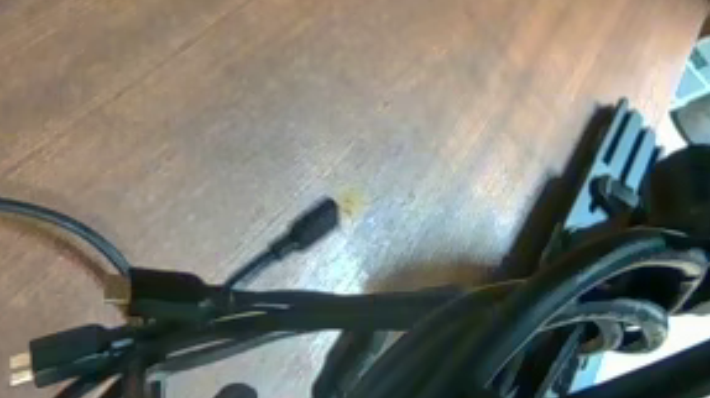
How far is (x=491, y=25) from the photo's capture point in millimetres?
620

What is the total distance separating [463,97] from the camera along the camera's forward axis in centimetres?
57.1

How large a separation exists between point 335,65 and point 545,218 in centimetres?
19.1

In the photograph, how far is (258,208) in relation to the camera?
437mm

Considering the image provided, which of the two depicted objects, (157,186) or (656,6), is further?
(656,6)

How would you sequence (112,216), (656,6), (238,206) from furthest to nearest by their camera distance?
(656,6) > (238,206) > (112,216)

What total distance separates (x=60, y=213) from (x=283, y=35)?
0.599 feet

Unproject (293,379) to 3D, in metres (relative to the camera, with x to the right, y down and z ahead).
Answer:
(-0.031, 0.090, 0.414)

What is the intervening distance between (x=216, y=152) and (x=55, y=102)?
8.6 cm

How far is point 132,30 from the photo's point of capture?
427mm

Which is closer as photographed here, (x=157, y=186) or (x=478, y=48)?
(x=157, y=186)

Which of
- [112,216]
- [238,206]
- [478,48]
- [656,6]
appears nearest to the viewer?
[112,216]

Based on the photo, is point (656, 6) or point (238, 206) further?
point (656, 6)

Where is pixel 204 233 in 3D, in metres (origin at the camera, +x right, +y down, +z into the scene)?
(-0.076, 0.017, 0.413)

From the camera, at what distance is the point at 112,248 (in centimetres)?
38.2

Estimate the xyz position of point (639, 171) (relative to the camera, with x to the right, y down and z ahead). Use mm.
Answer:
(225, -22, 628)

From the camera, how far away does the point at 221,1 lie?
47.1cm

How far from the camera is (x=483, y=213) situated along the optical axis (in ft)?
1.77

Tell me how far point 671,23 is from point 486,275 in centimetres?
44.3

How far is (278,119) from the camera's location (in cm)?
46.5

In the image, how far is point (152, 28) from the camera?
0.43 m

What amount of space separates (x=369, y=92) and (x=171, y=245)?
178mm

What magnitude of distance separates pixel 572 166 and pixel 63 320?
1.321 ft
